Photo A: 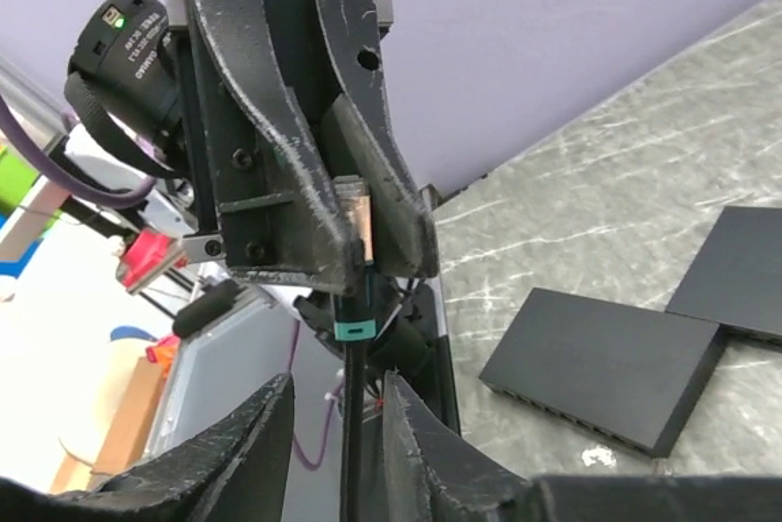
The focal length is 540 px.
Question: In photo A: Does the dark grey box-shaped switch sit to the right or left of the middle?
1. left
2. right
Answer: 2

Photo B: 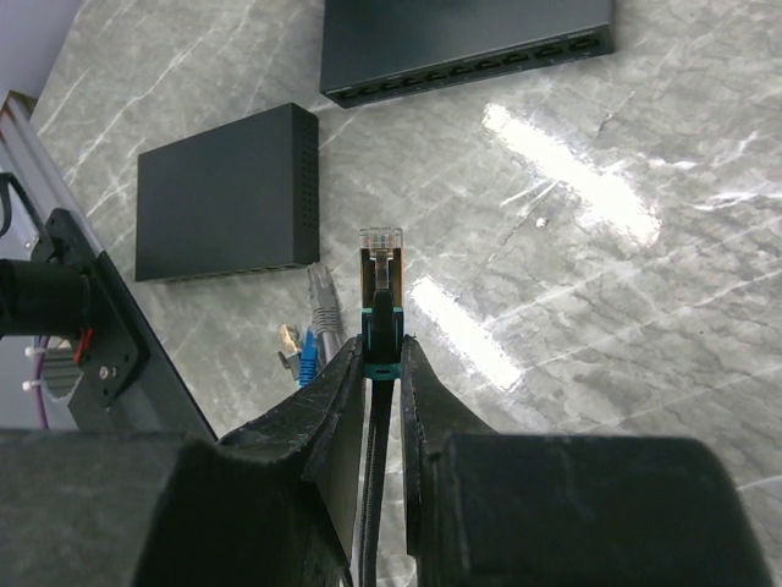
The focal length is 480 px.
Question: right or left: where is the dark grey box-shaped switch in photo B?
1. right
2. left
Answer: 2

